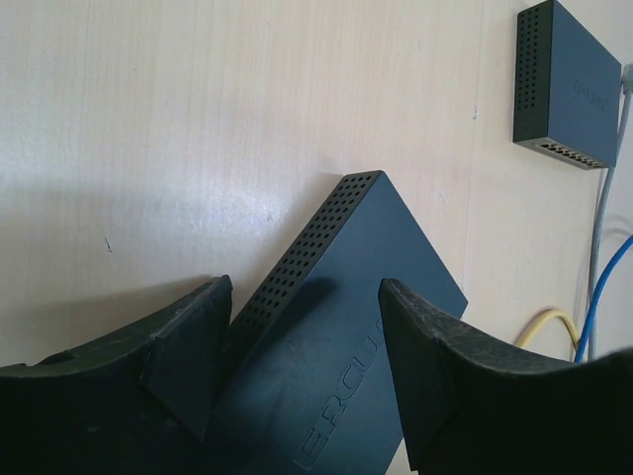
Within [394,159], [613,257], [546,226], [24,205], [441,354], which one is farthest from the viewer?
[613,257]

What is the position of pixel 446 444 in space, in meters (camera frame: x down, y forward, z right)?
(0.040, 0.077, 0.026)

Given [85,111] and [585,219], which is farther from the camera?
[585,219]

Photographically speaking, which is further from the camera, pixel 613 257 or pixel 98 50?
pixel 613 257

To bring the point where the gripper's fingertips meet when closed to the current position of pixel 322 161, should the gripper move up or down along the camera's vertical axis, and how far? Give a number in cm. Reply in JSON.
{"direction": "up", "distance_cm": 5.4}

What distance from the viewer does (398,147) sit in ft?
0.697

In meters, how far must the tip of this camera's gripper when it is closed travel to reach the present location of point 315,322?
0.015

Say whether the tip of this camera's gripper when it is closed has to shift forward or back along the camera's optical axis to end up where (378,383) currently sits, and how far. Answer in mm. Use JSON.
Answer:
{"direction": "forward", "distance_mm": 25}

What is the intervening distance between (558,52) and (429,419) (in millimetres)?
299

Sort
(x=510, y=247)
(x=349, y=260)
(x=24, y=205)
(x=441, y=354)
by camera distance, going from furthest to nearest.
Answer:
1. (x=510, y=247)
2. (x=349, y=260)
3. (x=24, y=205)
4. (x=441, y=354)

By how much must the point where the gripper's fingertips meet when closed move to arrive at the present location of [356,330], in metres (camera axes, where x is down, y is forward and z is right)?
(0.021, 0.015, 0.022)

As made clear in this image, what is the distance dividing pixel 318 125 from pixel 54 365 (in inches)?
5.59

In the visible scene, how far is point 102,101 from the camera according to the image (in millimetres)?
124

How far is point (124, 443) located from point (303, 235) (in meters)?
0.111

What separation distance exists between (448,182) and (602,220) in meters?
0.275

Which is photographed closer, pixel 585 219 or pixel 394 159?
pixel 394 159

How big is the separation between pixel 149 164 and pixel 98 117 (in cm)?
2.1

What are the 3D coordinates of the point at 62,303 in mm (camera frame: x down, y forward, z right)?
(19, 120, -80)

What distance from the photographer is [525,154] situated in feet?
1.002

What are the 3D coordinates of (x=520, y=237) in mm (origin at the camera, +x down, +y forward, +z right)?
(-4, 306, 160)

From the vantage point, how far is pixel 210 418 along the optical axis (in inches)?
4.97

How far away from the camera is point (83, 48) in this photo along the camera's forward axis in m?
0.121

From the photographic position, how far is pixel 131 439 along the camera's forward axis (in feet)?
0.245

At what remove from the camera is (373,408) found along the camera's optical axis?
173mm

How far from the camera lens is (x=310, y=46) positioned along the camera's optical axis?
17.4cm

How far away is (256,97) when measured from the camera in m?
0.159

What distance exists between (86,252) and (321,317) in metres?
0.086
